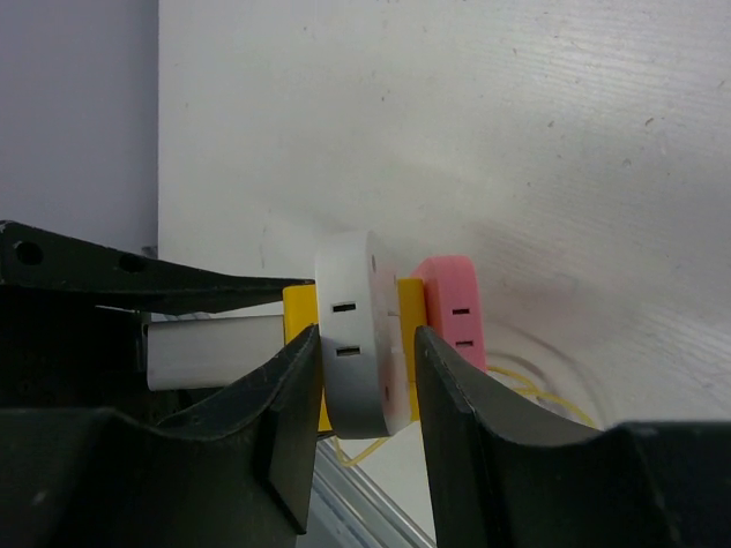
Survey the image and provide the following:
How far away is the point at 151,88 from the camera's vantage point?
0.58 meters

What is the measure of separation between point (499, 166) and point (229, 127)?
0.30 m

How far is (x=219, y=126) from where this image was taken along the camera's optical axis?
46.4cm

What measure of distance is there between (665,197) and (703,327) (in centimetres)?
5.8

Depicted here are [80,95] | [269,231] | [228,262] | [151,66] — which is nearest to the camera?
[269,231]

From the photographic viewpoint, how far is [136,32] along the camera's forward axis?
0.55 metres

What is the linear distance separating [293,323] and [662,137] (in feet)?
0.57

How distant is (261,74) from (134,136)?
285mm

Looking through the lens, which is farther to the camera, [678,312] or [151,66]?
[151,66]

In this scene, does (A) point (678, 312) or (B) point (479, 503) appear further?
(A) point (678, 312)

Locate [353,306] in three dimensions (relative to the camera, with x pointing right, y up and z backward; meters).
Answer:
(-0.003, -0.010, -0.134)

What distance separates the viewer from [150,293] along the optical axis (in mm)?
171

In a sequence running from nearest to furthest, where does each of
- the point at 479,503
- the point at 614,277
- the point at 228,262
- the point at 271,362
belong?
1. the point at 479,503
2. the point at 271,362
3. the point at 614,277
4. the point at 228,262

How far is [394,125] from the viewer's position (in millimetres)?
298

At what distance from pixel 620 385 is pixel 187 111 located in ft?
1.63

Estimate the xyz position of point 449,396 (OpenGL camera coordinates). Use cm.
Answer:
(1.6, -2.3, -8.6)

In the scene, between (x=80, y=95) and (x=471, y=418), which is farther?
(x=80, y=95)

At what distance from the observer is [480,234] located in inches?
10.37

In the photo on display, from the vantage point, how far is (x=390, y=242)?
12.45 inches

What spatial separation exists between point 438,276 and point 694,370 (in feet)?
0.41

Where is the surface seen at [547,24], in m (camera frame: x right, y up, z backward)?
(0.088, 0.121, -0.218)

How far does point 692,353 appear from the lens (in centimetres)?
19.4

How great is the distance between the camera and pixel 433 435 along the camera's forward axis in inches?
3.90
